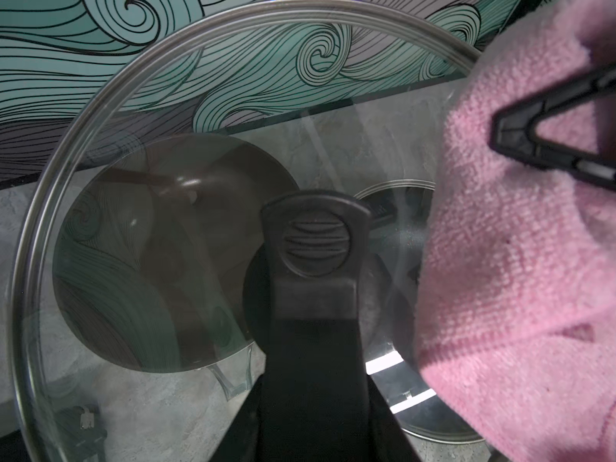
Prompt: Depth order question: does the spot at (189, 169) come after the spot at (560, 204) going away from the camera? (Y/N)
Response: Y

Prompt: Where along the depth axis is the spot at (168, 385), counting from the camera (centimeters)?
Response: 34.2 cm

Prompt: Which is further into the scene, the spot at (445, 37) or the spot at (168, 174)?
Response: the spot at (168, 174)

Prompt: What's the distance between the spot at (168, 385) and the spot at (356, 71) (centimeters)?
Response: 62.7 cm

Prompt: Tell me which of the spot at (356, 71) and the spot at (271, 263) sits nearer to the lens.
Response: the spot at (271, 263)

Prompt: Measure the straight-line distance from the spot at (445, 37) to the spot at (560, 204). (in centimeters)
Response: 11.8 cm

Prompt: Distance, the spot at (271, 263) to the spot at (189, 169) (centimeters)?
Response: 39.1 cm

